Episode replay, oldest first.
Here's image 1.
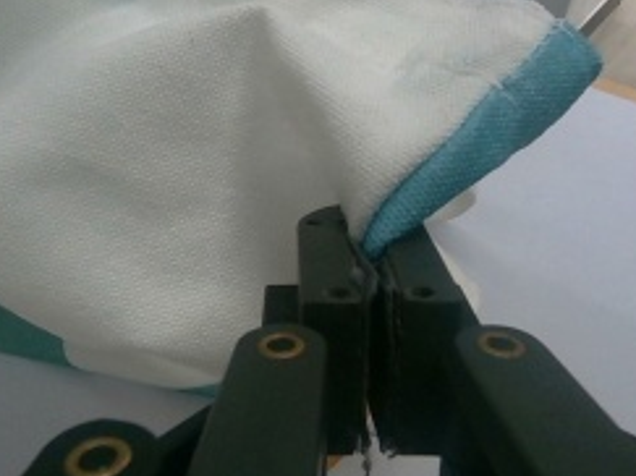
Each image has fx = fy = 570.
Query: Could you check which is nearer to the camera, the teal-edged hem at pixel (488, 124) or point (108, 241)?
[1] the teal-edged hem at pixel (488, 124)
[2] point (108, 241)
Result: 1
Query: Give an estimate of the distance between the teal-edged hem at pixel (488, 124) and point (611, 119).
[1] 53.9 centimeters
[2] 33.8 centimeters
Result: 2
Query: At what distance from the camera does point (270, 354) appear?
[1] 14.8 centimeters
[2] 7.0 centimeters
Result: 2
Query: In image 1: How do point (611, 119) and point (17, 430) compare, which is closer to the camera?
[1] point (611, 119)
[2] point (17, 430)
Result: 2
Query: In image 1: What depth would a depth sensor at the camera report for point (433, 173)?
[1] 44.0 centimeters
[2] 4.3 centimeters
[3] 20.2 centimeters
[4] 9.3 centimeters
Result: 4
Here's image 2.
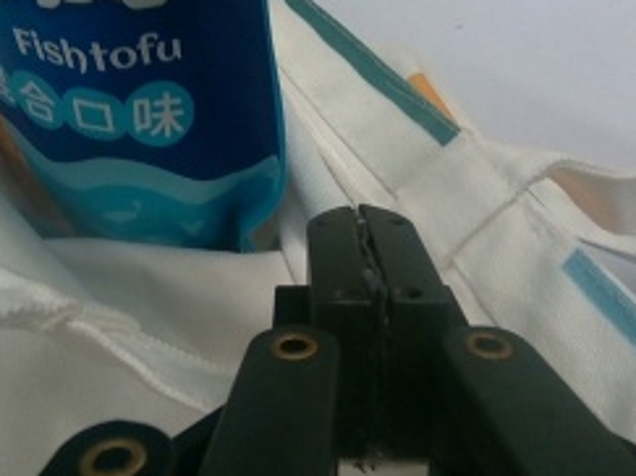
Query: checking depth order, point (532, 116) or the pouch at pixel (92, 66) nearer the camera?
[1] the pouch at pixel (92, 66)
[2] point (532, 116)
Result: 1
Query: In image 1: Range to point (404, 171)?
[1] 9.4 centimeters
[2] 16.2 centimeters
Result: 1
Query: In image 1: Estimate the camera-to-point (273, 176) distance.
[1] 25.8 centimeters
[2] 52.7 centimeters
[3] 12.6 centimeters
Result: 3
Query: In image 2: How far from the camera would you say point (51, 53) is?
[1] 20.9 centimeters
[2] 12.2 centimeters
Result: 2
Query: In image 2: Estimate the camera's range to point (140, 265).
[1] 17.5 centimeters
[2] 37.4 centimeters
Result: 1
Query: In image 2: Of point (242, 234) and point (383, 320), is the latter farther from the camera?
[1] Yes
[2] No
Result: 2
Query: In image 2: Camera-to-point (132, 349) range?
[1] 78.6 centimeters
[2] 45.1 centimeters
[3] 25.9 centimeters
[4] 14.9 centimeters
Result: 4
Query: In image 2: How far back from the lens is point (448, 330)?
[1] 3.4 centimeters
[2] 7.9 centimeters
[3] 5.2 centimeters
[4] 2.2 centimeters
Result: 2
